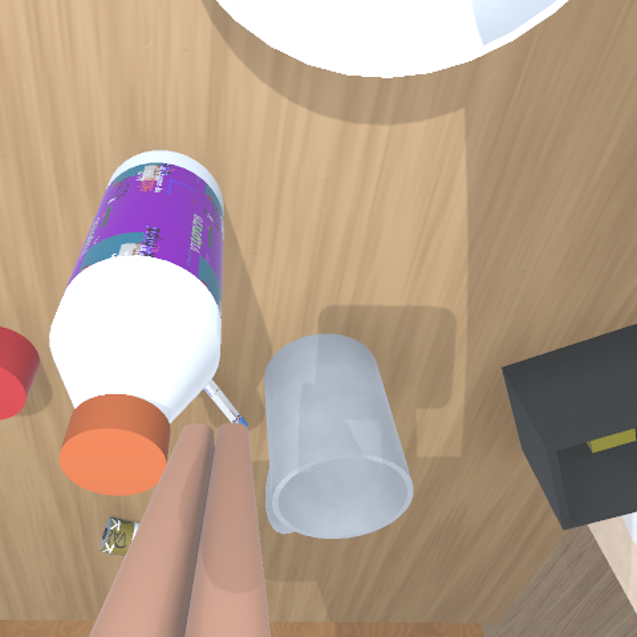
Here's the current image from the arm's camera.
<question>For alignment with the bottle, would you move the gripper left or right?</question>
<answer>Left</answer>
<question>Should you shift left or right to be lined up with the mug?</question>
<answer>Right</answer>
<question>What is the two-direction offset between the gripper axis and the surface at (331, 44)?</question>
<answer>1.2 inches to the right; 2.4 inches up</answer>
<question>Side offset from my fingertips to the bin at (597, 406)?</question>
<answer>7.6 inches to the right</answer>
